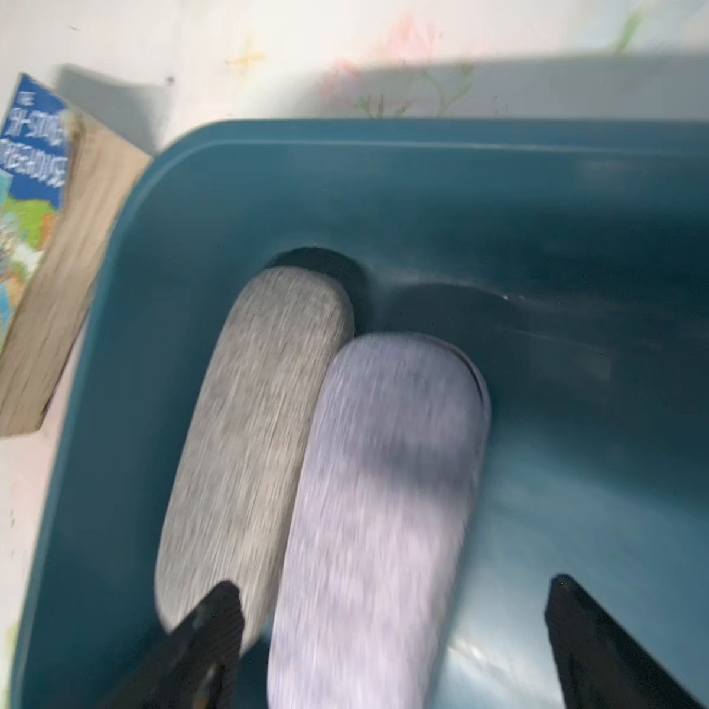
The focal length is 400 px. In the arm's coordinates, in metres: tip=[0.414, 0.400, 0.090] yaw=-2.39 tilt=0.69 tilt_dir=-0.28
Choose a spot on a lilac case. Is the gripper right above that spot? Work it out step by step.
Lilac case: pixel (382, 490)
Where the gripper would land: (427, 544)
Error right in the image ≈ -0.015 m
Error up in the image ≈ 0.015 m
Image right, in the arm's axes = (cos(yaw), sin(yaw)) = (cos(-2.39), sin(-2.39)) = (-0.731, -0.683)
Image up, in the arm's axes = (-sin(yaw), cos(yaw)) = (0.683, -0.731)
Move = error right × image right + error up × image up = -0.015 × (-0.731, -0.683) + 0.015 × (0.683, -0.731) = (0.021, -0.001) m
Goal = tip + move = (0.414, 0.400) + (0.021, -0.001) = (0.435, 0.399) m
Distance to move = √(0.021² + (-0.001)²) = 0.021 m
Lined up (within 0.02 m)? 0.021 ≥ 0.02, so no
